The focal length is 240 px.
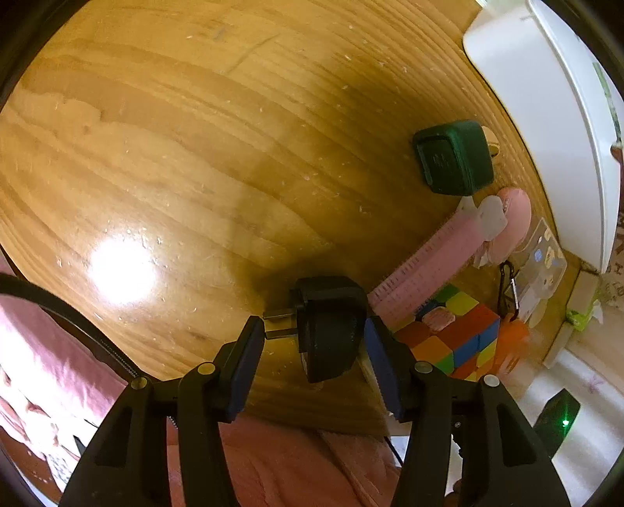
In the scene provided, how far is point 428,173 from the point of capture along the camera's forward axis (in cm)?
10.4

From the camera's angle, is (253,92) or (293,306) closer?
(253,92)

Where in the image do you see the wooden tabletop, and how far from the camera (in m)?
[156,156], 0.078 m

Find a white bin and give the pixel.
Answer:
(546,117)

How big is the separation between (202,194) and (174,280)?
0.135ft

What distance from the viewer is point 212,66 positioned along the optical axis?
0.071 meters

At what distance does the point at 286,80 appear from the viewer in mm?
80

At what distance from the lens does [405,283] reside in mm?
119

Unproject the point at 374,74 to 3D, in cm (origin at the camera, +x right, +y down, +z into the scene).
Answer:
(3.0, -8.9, 8.6)

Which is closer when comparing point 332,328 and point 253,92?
point 253,92

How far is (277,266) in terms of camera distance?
105mm

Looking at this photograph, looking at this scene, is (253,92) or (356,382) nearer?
(253,92)

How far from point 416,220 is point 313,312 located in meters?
0.069

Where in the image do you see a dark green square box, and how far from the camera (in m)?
(454, 156), 0.085 m

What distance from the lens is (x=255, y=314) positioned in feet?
0.361

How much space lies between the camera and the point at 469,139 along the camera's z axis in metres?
0.082

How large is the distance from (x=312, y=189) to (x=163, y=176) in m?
0.065

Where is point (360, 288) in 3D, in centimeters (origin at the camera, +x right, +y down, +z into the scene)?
(2.2, 1.3, 10.8)

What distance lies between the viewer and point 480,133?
83mm
